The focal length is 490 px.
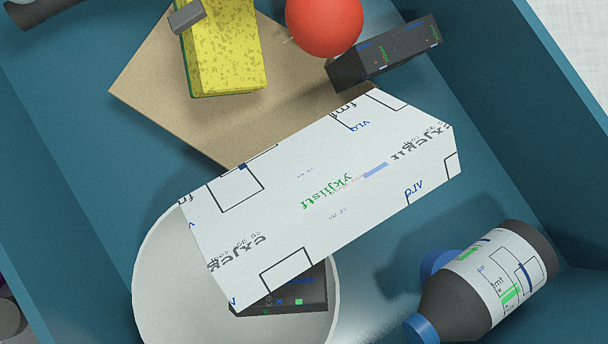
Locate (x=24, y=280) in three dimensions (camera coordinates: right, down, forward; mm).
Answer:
(-182, 71, 320)

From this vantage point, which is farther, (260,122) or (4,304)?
(260,122)

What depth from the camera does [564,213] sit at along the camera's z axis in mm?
445

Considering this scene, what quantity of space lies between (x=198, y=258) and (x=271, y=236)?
18.2 centimetres

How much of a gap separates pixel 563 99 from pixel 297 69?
24.0cm

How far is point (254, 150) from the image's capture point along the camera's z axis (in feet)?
1.564

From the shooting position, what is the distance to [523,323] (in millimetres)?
434

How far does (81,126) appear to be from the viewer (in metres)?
0.499

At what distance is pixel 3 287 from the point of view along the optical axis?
388 mm

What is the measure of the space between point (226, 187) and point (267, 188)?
3.4 cm

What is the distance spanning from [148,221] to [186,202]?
163mm

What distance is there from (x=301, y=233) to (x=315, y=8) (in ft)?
0.626

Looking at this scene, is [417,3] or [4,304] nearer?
[4,304]

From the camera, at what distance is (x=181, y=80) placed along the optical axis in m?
0.484

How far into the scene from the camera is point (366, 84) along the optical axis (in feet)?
1.601

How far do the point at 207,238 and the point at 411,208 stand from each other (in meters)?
0.255

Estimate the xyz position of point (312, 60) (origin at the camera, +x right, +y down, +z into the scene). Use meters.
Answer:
(0.008, -0.111, 0.490)

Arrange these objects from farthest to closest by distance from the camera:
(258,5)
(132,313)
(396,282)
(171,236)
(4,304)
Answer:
(258,5)
(396,282)
(132,313)
(171,236)
(4,304)

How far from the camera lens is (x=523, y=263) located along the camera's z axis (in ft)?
1.288

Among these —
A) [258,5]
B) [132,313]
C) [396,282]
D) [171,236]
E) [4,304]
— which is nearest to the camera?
[4,304]

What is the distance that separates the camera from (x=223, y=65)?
1.418ft

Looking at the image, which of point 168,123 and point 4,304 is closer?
point 4,304

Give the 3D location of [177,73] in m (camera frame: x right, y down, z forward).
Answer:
(-0.125, -0.097, 0.485)
